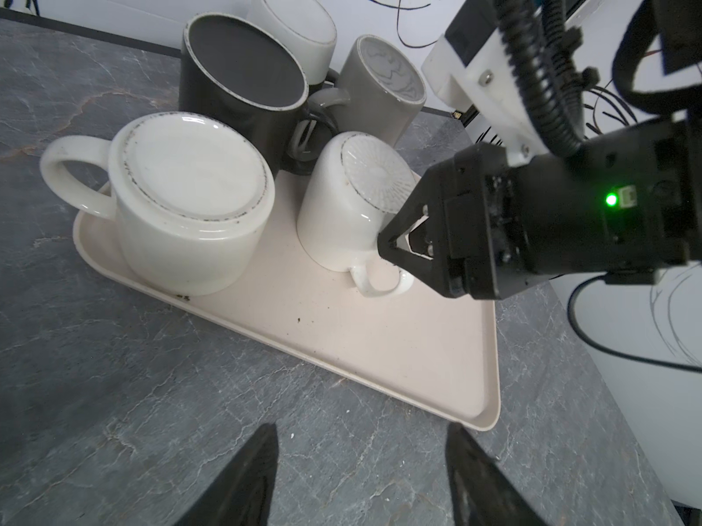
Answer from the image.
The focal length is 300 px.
Input: The black mug near (240, 73) sits toward which compass direction, east or west, if this photo was taken with the camera level and looking north?
Output: west
Input: To separate the black mug near (240, 73) from the gripper, is it good advice to move the black mug near (240, 73) toward the camera image's left?
Output: yes
Input: Suppose a robot drags the wide white mug near (190, 200) a little to the left. Relative to the image, is that toward the centre or away from the centre?
Output: away from the centre
Input: Seen from the camera, does reaching the wide white mug near (190, 200) from its left put the hand between the grey mug near (381, 86) and the wide white mug near (190, 200)?
Output: no
